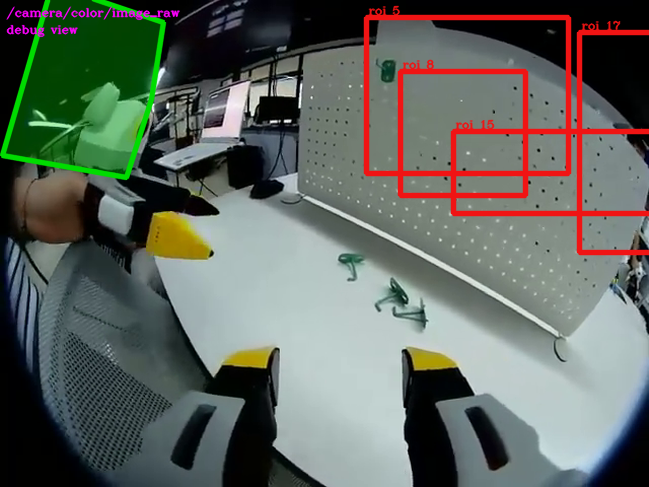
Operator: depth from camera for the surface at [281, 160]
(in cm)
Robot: Approximately 218.2 cm.
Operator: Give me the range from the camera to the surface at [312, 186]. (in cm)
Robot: It's roughly 50.0 cm from the lens.
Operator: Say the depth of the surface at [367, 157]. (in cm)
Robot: 37.0 cm from the camera.
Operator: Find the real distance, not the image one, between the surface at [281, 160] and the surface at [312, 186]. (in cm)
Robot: Looks like 195.9 cm.
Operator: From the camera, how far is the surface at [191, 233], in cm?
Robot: Maybe 11.8 cm.
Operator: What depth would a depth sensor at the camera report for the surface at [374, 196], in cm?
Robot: About 39.8 cm.
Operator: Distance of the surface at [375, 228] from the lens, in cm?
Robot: Around 43.1 cm.
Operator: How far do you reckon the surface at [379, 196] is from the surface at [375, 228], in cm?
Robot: ~7.1 cm
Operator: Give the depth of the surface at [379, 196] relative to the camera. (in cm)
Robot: 39.1 cm, roughly.
